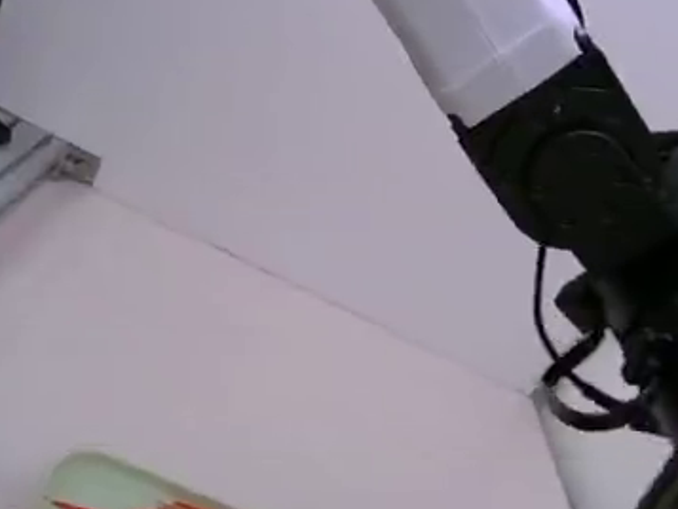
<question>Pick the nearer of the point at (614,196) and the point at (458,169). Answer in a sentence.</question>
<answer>The point at (614,196) is closest.</answer>
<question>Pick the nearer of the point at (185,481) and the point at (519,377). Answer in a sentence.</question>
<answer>The point at (185,481) is closest.</answer>
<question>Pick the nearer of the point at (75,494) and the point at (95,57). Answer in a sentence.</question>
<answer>The point at (75,494) is closest.</answer>
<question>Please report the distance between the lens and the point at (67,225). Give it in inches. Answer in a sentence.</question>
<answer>The depth is 30.0 inches.</answer>
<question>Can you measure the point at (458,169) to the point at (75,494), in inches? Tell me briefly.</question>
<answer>Roughly 21.4 inches in a straight line.</answer>
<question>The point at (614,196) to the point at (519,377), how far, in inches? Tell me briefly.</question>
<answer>28.8 inches</answer>
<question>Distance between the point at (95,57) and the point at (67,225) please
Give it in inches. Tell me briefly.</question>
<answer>Estimated: 7.3 inches.</answer>
